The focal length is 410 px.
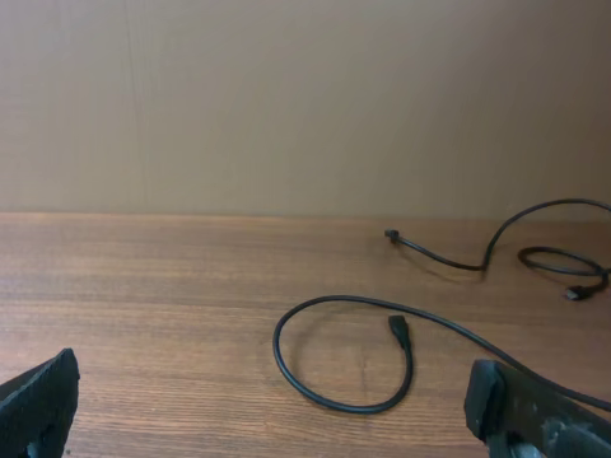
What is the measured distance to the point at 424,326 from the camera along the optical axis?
411 mm

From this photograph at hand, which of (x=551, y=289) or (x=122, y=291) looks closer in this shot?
(x=122, y=291)

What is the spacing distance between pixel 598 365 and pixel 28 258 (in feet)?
2.03

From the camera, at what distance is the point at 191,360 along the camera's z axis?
353 millimetres

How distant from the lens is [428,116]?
0.58m

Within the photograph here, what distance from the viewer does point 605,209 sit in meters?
0.65

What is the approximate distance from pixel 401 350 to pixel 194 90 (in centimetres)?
42.3

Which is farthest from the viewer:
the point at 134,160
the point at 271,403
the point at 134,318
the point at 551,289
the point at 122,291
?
the point at 134,160

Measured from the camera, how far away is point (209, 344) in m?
0.37

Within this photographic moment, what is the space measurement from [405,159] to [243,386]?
407 mm

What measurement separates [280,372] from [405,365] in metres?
0.11

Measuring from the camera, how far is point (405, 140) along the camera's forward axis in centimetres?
59.5

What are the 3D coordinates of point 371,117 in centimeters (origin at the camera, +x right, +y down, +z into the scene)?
(9.0, -15.5, 57.9)

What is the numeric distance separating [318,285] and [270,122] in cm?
24.9

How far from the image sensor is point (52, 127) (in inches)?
22.51

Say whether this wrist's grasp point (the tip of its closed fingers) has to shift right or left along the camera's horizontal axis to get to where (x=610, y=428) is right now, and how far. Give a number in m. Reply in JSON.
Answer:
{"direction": "right", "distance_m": 0.054}

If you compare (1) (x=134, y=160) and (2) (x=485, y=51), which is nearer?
(2) (x=485, y=51)

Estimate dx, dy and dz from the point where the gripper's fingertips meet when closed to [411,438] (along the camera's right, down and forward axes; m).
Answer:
(0.081, 0.114, 0.202)

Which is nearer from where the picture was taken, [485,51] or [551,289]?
[551,289]

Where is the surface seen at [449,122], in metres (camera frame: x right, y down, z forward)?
(0.200, -0.148, 0.585)

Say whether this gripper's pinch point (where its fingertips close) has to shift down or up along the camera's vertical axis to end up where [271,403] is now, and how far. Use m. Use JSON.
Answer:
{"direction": "down", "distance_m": 0.100}

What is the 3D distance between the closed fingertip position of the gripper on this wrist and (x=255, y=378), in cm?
26.2

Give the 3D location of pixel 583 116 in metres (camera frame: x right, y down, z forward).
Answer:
(0.380, -0.155, 0.586)

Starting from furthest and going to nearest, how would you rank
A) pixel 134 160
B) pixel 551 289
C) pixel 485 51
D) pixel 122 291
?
pixel 134 160, pixel 485 51, pixel 551 289, pixel 122 291

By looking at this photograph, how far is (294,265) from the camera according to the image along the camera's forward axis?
505 millimetres

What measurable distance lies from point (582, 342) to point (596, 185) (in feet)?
1.10

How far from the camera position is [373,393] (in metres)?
0.33
